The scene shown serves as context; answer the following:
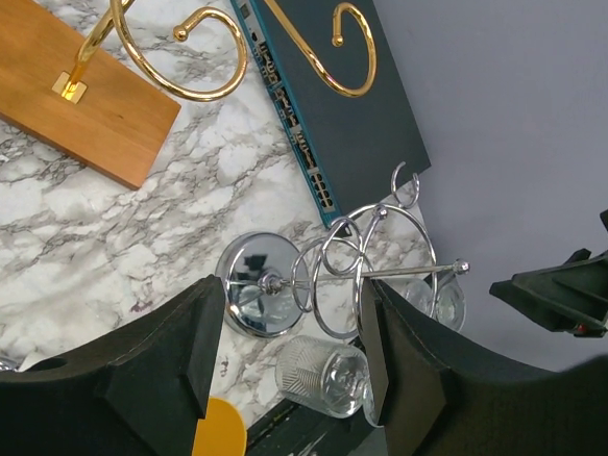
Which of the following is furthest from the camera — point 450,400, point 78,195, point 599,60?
point 599,60

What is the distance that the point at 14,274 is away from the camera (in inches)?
15.33

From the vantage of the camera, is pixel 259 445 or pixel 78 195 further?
pixel 259 445

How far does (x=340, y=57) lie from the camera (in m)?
0.672

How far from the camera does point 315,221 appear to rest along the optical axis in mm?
652

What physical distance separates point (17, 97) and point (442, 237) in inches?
29.81

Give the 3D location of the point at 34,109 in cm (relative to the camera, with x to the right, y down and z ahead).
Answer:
(-26.3, -11.6, 40.1)

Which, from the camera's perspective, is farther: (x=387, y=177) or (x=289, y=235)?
(x=387, y=177)

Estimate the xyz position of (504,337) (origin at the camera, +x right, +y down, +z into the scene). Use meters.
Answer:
(0.423, 0.232, 0.847)

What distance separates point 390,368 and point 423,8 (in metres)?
0.791

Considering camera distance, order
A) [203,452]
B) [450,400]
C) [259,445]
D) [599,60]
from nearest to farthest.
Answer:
[450,400], [203,452], [259,445], [599,60]

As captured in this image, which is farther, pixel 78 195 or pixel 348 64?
pixel 348 64

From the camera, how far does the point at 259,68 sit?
2.011ft

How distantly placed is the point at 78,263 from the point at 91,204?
65 millimetres

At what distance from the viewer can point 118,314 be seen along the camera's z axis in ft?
1.460

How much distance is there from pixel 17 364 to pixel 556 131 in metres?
0.780

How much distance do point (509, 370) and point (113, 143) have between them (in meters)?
0.463

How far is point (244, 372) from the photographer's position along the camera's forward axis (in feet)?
1.757

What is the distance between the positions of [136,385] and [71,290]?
0.403m

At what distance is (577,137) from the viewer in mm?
635

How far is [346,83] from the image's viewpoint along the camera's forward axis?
676mm

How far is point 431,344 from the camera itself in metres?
0.086

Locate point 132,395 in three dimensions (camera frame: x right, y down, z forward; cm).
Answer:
(-3.2, 3.1, 7.5)
